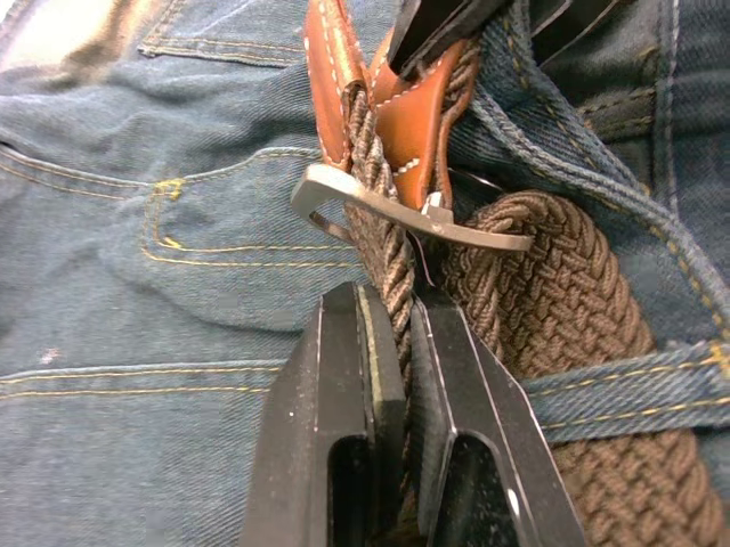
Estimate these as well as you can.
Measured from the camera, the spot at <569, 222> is 9.4 centimeters away.
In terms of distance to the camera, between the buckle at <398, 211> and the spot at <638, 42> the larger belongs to the spot at <638, 42>.
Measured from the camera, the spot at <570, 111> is 10.1 centimeters away.
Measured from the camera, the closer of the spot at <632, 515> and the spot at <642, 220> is the spot at <632, 515>.
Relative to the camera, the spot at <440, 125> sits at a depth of 9.0 centimeters.
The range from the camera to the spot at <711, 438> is 8.0 centimeters.
